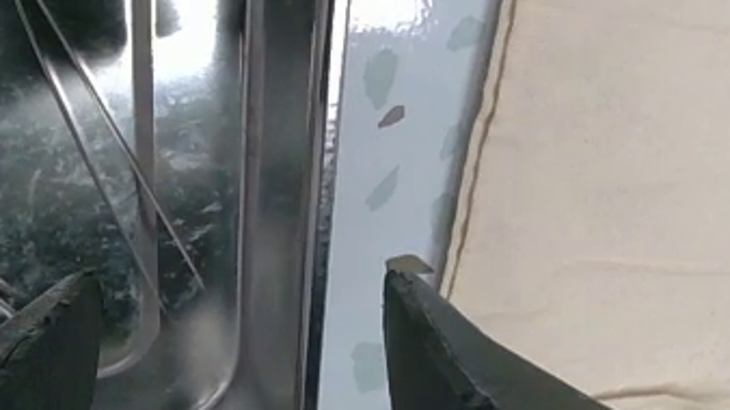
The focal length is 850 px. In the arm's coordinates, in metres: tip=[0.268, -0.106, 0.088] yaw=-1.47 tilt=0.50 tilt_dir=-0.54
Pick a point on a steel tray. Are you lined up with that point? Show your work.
Steel tray: at (309, 50)
Where the gripper would land: (162, 116)
Offset right in the picture ≈ 0.026 m
Offset up in the picture ≈ 0.027 m
Picture right, in the arm's axes = (cos(yaw), sin(yaw)) = (cos(-1.47), sin(-1.47)) = (0.101, -0.995)
Picture up, in the arm's axes = (-sin(yaw), cos(yaw)) = (0.995, 0.101)
Move = offset right × picture right + offset up × picture up = 0.026 × (0.101, -0.995) + 0.027 × (0.995, 0.101) = (0.029, -0.023) m
Target = tip + move = (0.268, -0.106) + (0.029, -0.023) = (0.297, -0.129) m
Distance to move = √(0.029² + (-0.023)²) = 0.037 m
Lined up (within 0.02 m)? 0.037 ≥ 0.02, so no
